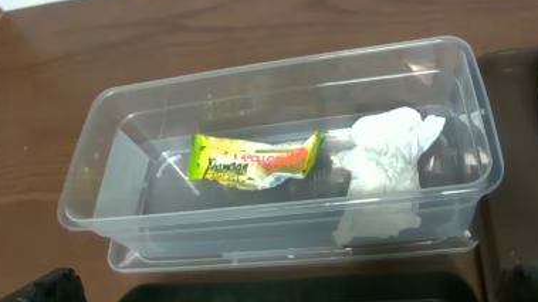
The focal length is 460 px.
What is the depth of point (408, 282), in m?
0.35
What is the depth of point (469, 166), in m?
0.32
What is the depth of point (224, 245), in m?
0.38
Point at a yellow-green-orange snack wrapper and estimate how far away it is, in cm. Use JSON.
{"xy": [249, 165], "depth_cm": 42.3}
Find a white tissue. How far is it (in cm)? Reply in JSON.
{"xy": [391, 135], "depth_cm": 39.4}
